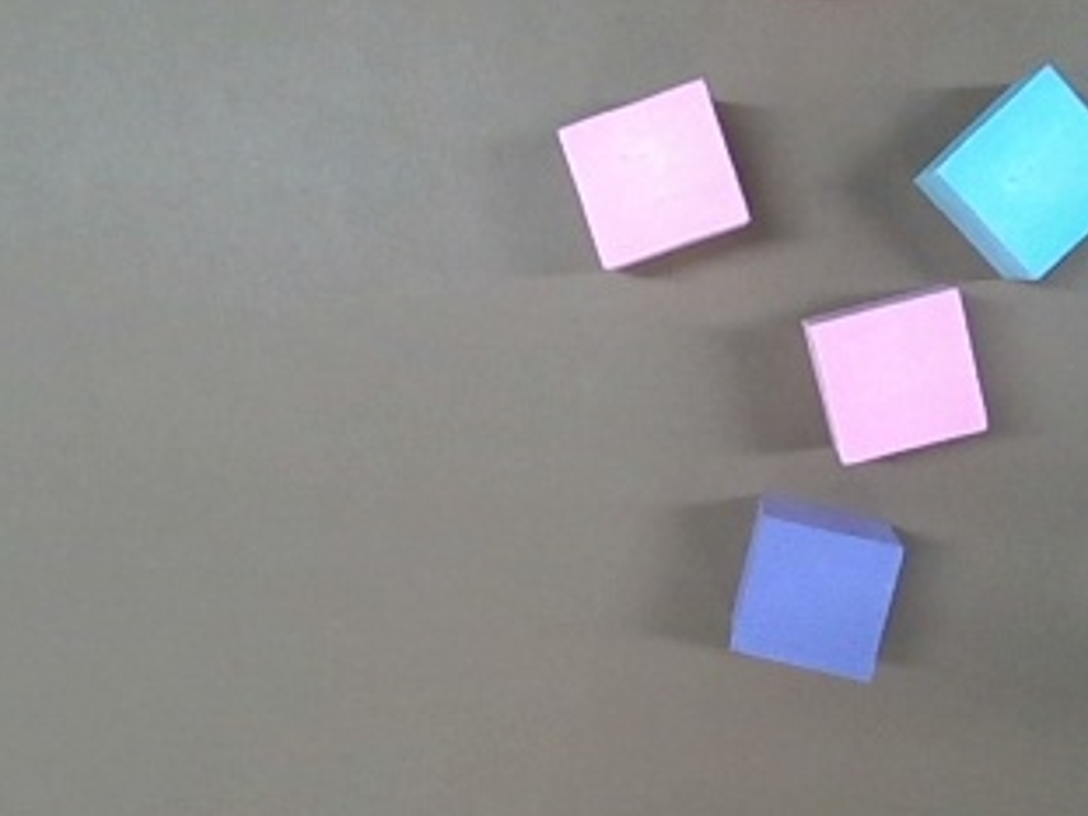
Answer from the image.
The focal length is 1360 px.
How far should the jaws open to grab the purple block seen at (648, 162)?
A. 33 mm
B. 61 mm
B
